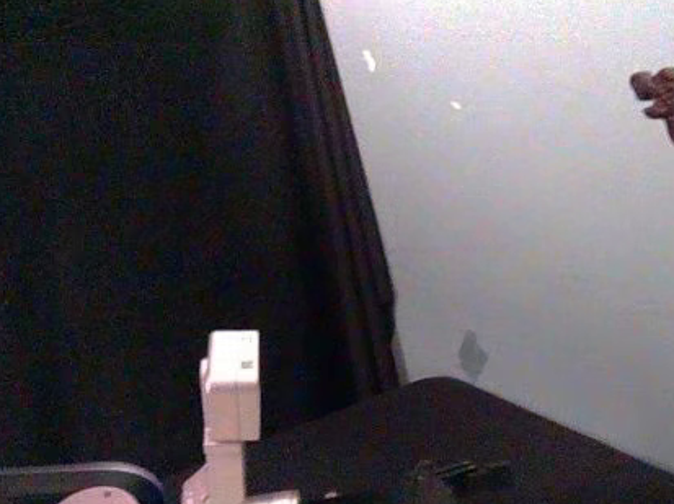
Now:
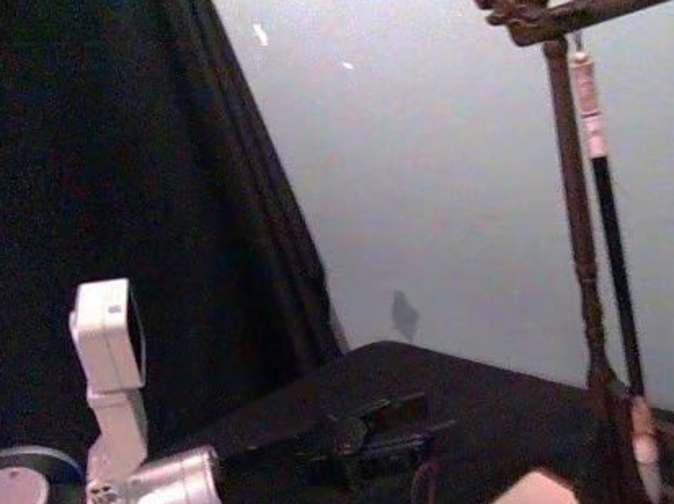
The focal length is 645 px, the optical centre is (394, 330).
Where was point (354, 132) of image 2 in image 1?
[451, 171]
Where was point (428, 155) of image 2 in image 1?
[526, 207]
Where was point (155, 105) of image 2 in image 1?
[256, 116]
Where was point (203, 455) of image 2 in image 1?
[291, 501]
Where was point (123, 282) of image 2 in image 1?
[253, 336]
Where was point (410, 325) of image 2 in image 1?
[476, 366]
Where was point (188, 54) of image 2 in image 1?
[294, 70]
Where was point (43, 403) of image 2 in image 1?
[108, 393]
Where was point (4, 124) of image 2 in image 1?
[112, 120]
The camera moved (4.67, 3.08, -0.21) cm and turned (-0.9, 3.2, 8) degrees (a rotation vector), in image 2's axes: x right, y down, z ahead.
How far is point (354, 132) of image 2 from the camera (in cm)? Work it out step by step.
Match in image 1: (451, 171)
Lens distortion: small
Corrected for the turn = (451, 171) rotated by (0.9, -3.2, -8) degrees = (392, 157)
Parallax in x = 392 - 354 = 38 px
Pixels from centre = 392 - 394 = -2 px
Depth = (focal length * move right - pixels from centre * move ahead) / parallax = (645 * 4.67 - (-2) * (-0.21)) / 38 = (3012.15 - 0.42) / 38 = 3011.73 / 38 = 79.3 cm
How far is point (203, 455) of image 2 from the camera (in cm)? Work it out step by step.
Match in image 1: (291, 501)
Lens distortion: small
Corrected for the turn = (291, 501) rotated by (0.9, -3.2, -8) degrees = (279, 507)
Parallax in x = 279 - 203 = 76 px
Pixels from centre = 279 - 394 = -115 px
Depth = (focal length * move right - pixels from centre * move ahead) / parallax = (645 * 4.67 - (-115) * (-0.21)) / 76 = (3012.15 - 24.15) / 76 = 2988 / 76 = 39.3 cm
